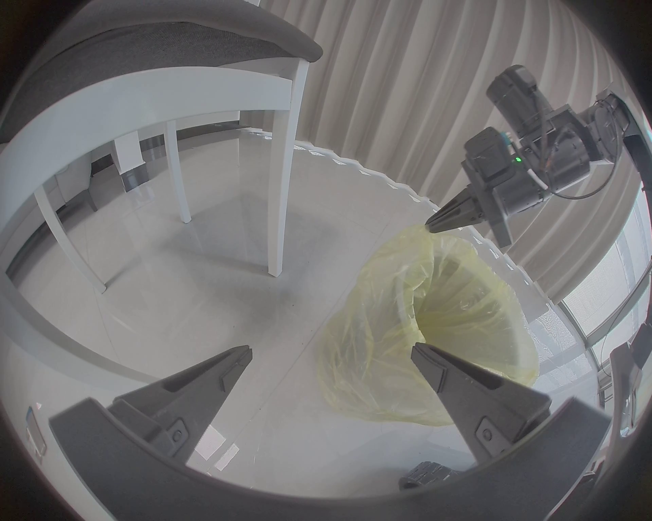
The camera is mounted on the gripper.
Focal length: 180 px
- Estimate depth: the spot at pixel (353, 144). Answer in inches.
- 44.1 in
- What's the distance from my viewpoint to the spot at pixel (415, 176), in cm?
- 105.0 cm
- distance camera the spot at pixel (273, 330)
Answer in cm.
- 34.6 cm
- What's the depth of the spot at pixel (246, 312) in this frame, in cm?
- 35.5 cm
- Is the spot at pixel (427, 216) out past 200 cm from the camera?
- no
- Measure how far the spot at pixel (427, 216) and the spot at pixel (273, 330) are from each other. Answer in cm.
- 99.5 cm
